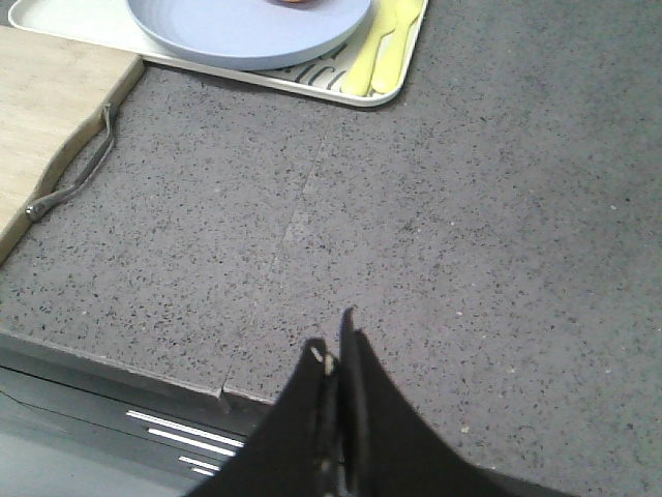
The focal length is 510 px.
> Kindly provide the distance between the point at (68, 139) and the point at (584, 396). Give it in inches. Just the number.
15.5
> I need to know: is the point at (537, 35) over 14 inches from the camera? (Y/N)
Y
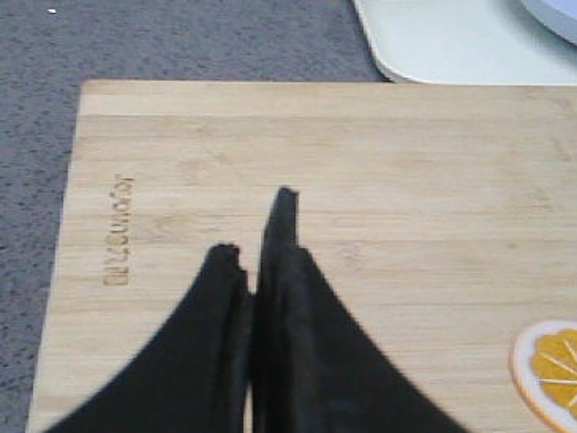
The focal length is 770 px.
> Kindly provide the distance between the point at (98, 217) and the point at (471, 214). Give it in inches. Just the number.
7.0
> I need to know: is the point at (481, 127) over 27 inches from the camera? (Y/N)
N
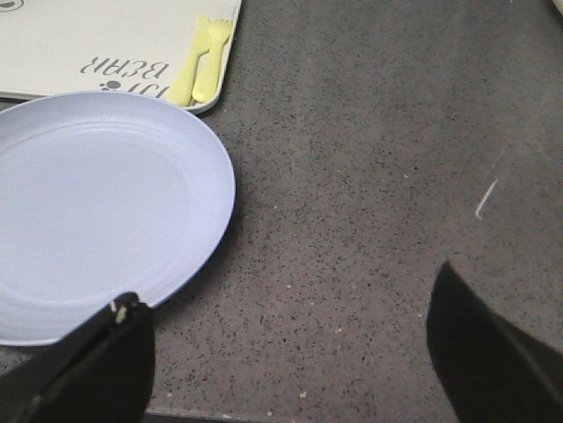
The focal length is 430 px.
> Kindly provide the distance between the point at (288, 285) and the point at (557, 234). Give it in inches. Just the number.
8.8
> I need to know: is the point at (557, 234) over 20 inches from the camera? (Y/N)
N
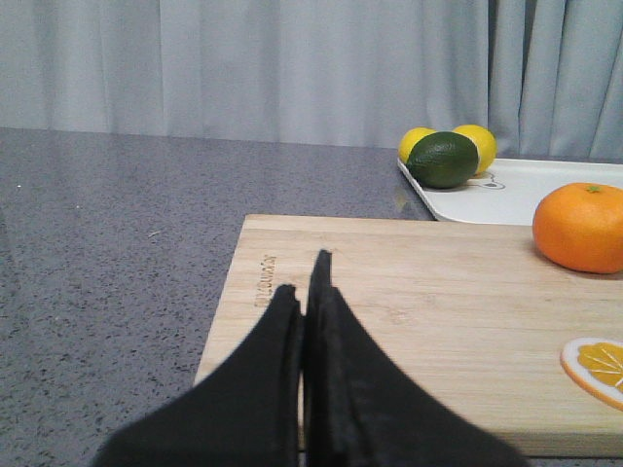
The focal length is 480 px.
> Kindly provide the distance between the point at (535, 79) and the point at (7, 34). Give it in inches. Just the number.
31.8
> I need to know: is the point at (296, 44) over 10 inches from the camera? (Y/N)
Y
